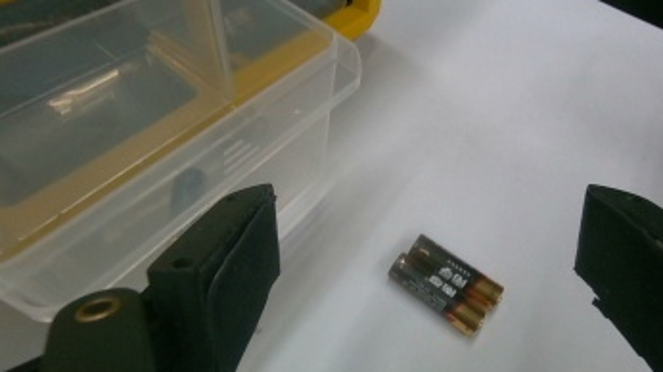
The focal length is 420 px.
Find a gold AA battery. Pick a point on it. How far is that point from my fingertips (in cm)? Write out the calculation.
Where the fingertips would meet: at (420, 211), depth ≈ 11.4 cm
Gold AA battery: at (434, 294), depth ≈ 19.4 cm
Forward = object depth − fingertip depth = 19.4 − 11.4 = 8.0 cm
Right of the fingertips ≈ 1.3 cm
Down from the fingertips ≈ 4.4 cm
Straight-line distance = √(forward² + right² + down²) = √(8.0² + 1.3² + 4.4²) = 9.2 cm
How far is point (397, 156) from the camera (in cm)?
25.4
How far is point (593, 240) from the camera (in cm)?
9.0
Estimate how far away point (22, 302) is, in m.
0.086
